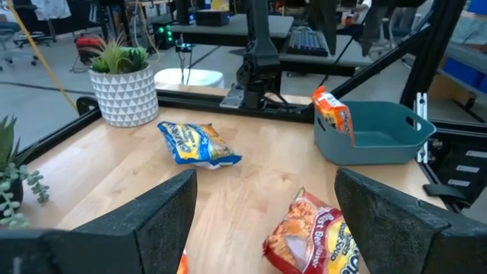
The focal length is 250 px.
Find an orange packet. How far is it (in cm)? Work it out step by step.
Position in the image: (332, 116)
Edges: (328, 123), (345, 105)
Span in pixels = sqrt((345 - 328)^2 + (123 - 105)^2) = 25 px
Actual span ≈ 4.1 cm
Distance = focal length * actual span / span in pixels = 250 * 4.1 / 25 = 41.0 cm
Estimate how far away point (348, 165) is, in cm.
46.8
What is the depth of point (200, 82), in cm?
147.7
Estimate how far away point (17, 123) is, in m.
2.260
